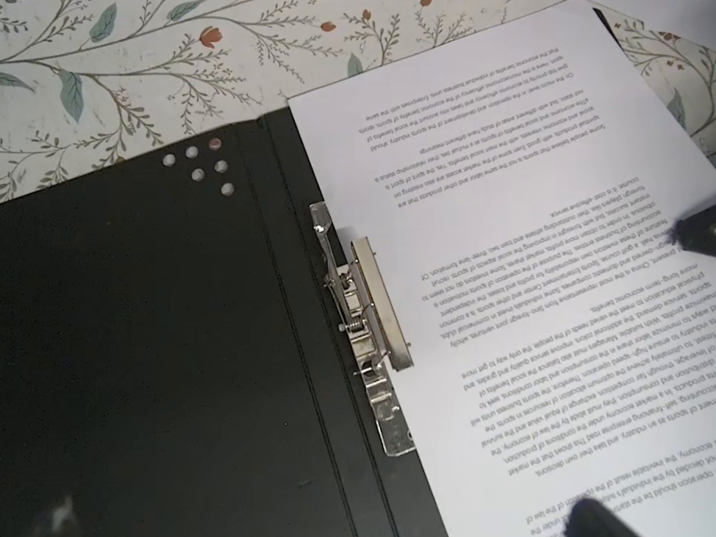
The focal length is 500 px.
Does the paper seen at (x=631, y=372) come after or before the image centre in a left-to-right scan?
after

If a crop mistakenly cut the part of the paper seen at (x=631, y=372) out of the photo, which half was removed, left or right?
right

